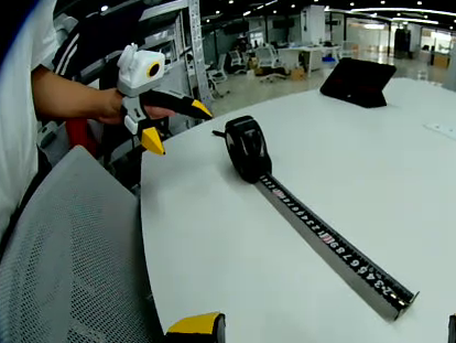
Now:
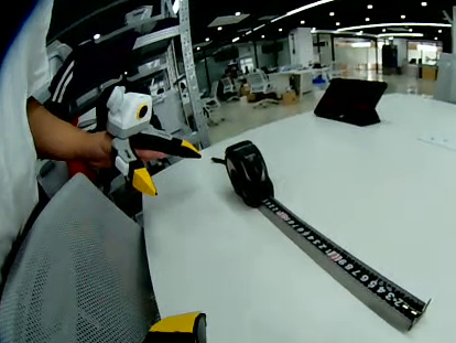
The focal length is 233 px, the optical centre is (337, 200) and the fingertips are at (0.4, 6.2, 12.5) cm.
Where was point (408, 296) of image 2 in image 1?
[397, 286]
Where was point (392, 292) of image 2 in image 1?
[381, 280]
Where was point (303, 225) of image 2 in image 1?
[298, 204]
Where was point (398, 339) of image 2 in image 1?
[384, 329]
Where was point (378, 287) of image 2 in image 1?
[368, 273]
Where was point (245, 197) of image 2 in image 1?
[242, 173]
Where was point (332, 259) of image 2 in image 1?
[324, 241]
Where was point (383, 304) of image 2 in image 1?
[372, 292]
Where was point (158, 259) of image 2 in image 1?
[153, 232]
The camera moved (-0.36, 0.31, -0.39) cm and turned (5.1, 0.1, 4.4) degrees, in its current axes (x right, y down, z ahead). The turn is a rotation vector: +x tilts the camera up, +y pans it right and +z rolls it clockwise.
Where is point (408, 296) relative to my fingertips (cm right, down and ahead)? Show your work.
In image 1: (397, 286)
Lens distortion: too large to triangulate
Estimated depth ≈ 18.1 cm
Right of the camera ≈ 6.0 cm
Down from the camera ≈ 8.2 cm
Offset = (right, down, depth) − fingertips = (6.0, 8.2, 18.1) − (0.4, 6.2, 12.5) = (5.6, 2.0, 5.6) cm
Between the fingers? no
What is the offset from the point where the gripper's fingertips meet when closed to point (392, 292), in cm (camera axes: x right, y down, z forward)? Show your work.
In image 1: (381, 280)
Lens distortion: small
Without the rotation = (381, 280) rotated by (-5.1, -0.1, -4.4) degrees = (389, 300)
Shift in y = 300 − 292 = 8 px, too small to triangulate
Estimated depth ≈ 18.7 cm
Right of the camera ≈ 4.8 cm
Down from the camera ≈ 8.0 cm
Offset = (right, down, depth) − fingertips = (4.8, 8.0, 18.7) − (0.4, 6.2, 12.5) = (4.4, 1.8, 6.2) cm
Between the fingers? no
